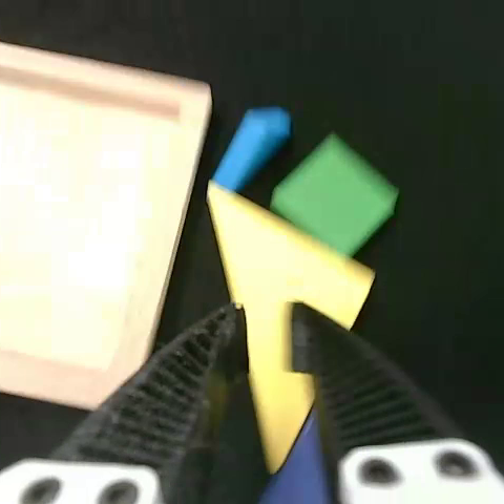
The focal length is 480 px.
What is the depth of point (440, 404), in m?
0.169
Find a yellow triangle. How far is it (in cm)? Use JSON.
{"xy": [276, 267], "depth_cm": 17.3}
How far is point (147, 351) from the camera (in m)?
0.154
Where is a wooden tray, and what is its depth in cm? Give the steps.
Location: (75, 151)
Edge pixels: (16, 393), (83, 59)
Size in pixels = √((83 − 16)² + (393 − 59)²) = 341 px
True size ≈ 12.3 cm
Distance = focal length × true size / size in pixels = 480 × 12.3 / 341 = 17.3 cm
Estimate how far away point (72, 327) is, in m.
0.154
